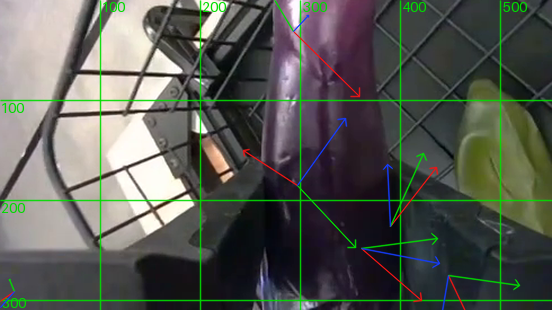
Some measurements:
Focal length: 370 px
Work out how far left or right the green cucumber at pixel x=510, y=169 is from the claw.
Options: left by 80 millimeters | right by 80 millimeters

right by 80 millimeters

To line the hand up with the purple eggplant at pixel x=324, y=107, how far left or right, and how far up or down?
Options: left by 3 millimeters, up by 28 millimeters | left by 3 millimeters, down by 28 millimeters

left by 3 millimeters, up by 28 millimeters

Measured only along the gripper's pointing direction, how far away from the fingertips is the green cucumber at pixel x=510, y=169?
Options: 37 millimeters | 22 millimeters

37 millimeters

